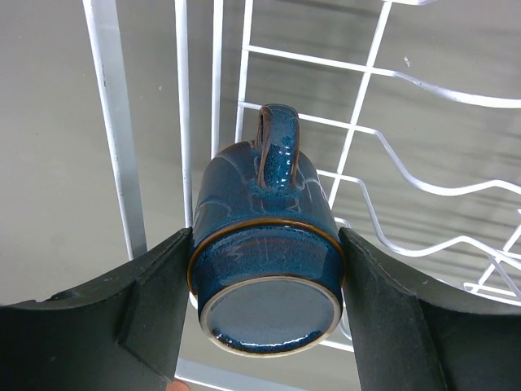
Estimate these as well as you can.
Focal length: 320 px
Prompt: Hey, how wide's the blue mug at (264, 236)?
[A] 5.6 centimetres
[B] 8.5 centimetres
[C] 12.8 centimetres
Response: [A] 5.6 centimetres

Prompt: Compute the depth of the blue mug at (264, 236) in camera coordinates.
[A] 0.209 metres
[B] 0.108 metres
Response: [B] 0.108 metres

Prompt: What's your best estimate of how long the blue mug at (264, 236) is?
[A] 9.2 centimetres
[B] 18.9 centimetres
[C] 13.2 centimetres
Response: [A] 9.2 centimetres

